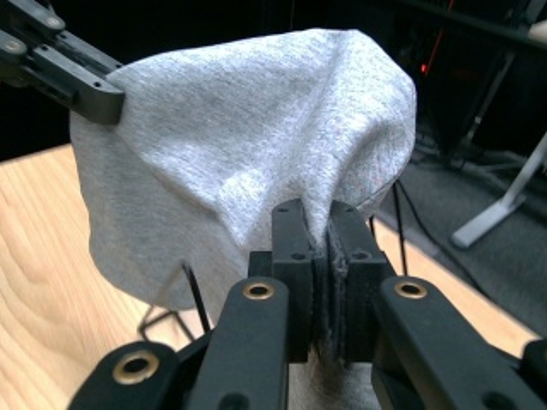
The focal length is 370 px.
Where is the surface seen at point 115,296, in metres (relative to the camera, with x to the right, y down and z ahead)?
(-0.150, 0.087, 0.355)

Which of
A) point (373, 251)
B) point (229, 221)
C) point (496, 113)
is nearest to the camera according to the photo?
point (373, 251)

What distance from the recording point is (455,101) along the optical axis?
1.550 m

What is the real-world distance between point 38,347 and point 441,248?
1313 millimetres

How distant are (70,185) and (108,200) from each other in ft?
1.003

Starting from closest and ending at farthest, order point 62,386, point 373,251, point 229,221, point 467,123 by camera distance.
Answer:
point 373,251, point 229,221, point 62,386, point 467,123

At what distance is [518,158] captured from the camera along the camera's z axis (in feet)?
5.932

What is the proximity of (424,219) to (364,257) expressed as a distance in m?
1.489

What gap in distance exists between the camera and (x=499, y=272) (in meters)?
1.279

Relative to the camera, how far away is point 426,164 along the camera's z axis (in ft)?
5.702

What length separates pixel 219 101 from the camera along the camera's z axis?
0.563 ft

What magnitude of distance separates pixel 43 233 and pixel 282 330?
425 millimetres

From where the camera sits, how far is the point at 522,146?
176.5 cm

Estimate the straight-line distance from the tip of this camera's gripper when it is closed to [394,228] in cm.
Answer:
136.3

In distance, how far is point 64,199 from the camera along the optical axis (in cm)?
44.6

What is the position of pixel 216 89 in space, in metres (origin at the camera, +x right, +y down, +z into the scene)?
(-0.026, -0.053, 0.170)

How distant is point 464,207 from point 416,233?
0.300m

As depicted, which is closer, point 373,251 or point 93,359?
point 373,251

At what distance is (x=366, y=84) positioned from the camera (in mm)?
133

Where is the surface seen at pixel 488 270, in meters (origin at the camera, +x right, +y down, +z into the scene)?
(0.751, 0.230, 1.278)

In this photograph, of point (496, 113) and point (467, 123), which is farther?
point (496, 113)

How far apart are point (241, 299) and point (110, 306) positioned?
1.066ft

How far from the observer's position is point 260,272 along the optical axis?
8.4cm

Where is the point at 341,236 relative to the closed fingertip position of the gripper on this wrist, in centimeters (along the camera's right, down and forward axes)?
(0.5, 0.1, -2.4)

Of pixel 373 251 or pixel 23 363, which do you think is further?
pixel 23 363

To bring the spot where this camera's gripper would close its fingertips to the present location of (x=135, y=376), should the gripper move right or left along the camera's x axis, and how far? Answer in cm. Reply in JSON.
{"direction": "left", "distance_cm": 3.1}

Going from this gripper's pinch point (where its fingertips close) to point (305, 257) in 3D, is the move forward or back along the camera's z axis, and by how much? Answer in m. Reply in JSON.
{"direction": "back", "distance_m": 0.033}
